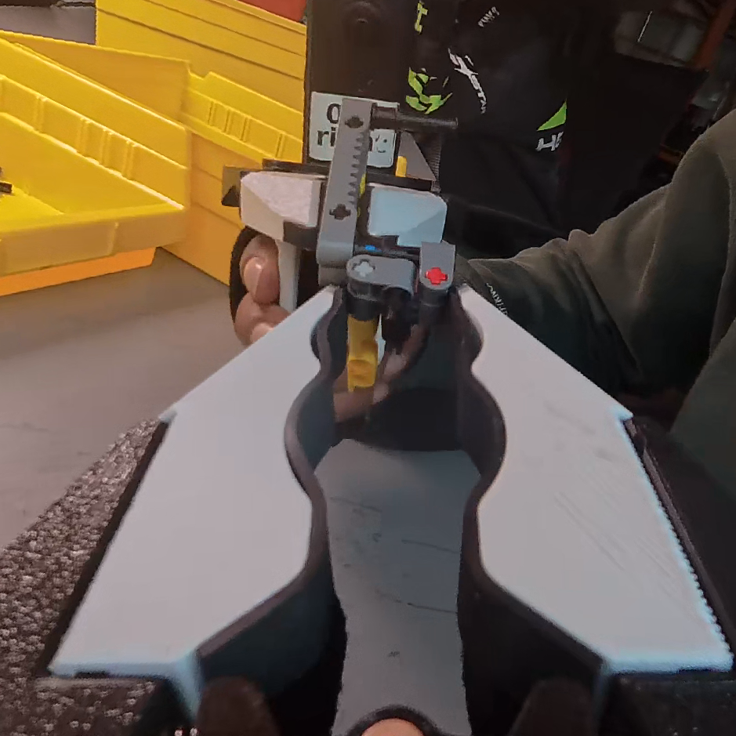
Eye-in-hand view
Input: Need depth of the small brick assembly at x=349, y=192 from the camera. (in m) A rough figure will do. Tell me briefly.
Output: About 0.15m.
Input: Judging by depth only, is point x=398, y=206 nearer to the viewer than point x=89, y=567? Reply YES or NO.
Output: NO
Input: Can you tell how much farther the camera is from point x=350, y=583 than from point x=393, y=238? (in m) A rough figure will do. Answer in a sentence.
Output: I'd say 0.11m.
